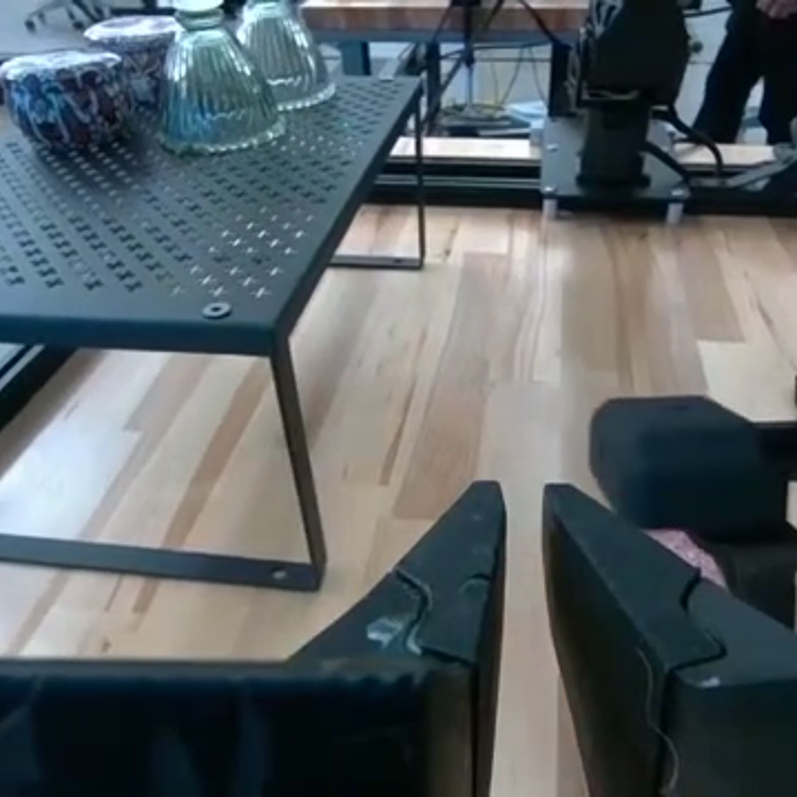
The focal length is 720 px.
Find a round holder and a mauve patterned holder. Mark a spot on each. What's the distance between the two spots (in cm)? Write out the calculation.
Round holder: pixel (138, 36), depth ~ 42.4 cm
Mauve patterned holder: pixel (65, 87), depth ~ 36.1 cm
Difference in the image plane ~ 6.0 cm
Depth difference = 42.4 - 36.1 = 6.3 cm
Total distance = sqrt(difference in the image plane**2 + depth difference**2) = sqrt(6.0**2 + 6.3**2) = 8.7 cm
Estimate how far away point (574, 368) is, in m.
0.446
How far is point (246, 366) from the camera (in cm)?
45.3
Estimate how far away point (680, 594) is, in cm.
7.0
